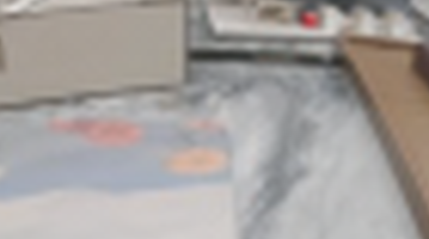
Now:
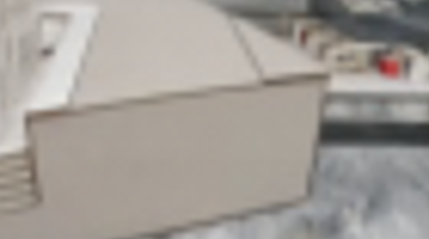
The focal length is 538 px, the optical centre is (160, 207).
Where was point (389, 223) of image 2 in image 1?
[240, 98]
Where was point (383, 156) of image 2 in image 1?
[265, 69]
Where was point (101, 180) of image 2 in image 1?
[39, 57]
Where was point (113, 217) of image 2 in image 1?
[47, 82]
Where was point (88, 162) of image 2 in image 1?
[31, 45]
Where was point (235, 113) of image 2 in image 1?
[121, 19]
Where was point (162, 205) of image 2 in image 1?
[78, 77]
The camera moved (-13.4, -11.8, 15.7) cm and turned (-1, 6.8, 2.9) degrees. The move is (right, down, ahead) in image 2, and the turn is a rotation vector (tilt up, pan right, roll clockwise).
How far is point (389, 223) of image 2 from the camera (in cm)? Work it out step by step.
Match in image 1: (240, 98)
Lens distortion: too large to triangulate
Estimated depth ≈ 31.8 cm
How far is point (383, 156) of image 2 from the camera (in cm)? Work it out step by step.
Match in image 1: (265, 69)
Lens distortion: too large to triangulate
Estimated depth ≈ 39.0 cm
